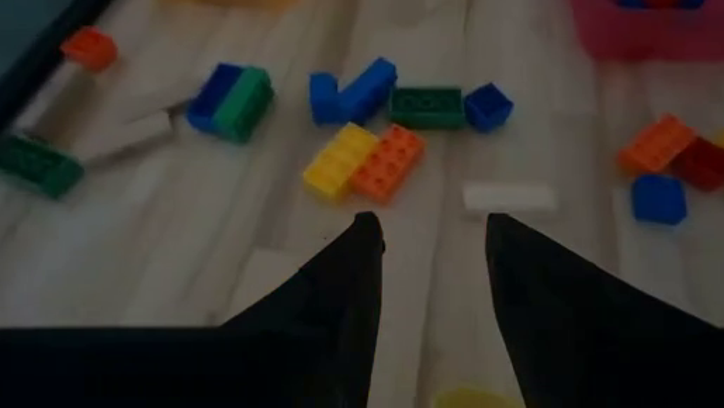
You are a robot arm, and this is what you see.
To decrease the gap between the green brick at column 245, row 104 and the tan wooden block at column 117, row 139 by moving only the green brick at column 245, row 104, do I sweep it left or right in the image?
Left
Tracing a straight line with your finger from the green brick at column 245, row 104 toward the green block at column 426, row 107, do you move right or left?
Right
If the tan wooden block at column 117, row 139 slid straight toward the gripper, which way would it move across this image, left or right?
Right
